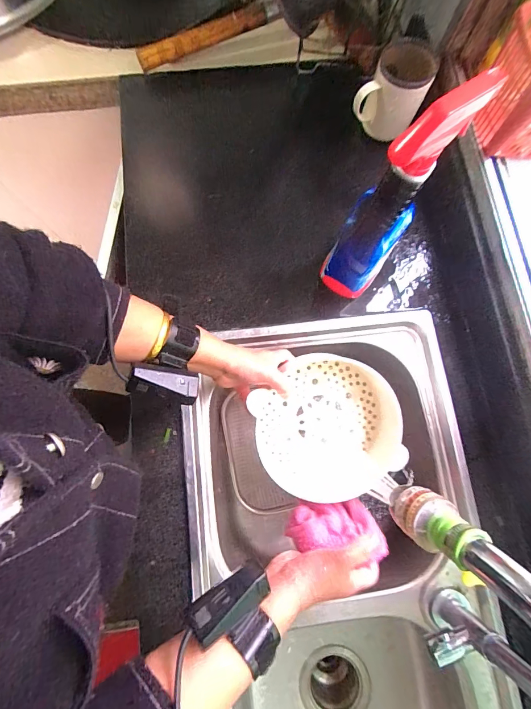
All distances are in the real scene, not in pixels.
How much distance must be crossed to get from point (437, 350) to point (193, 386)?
0.371 m

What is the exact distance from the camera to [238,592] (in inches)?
10.85

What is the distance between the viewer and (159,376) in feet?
1.100

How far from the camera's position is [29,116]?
66.8cm

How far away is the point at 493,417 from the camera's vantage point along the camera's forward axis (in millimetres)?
500

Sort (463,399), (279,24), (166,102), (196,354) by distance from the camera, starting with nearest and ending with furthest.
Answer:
(196,354) < (463,399) < (279,24) < (166,102)

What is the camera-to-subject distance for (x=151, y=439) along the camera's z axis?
467 millimetres

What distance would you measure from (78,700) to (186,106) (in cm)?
82.0

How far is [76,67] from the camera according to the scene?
0.615 m

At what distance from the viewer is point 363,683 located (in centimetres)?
53.2

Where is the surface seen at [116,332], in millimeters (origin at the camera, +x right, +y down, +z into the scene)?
(-144, -21, 320)

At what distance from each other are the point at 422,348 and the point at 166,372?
0.378 meters

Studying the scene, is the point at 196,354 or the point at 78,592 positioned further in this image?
the point at 196,354

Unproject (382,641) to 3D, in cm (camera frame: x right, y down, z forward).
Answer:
(19.1, 47.0, 54.1)

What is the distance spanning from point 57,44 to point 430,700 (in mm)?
1295

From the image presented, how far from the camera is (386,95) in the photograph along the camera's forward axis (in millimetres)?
498

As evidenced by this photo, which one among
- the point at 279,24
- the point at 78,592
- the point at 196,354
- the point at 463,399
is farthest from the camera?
the point at 279,24

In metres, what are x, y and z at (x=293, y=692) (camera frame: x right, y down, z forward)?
(0.044, 0.544, 0.532)

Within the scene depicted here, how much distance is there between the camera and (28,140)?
711 millimetres

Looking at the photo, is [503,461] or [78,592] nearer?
[78,592]

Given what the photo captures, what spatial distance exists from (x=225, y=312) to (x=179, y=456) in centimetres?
21.9

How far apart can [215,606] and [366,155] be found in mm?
661

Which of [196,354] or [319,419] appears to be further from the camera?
[319,419]
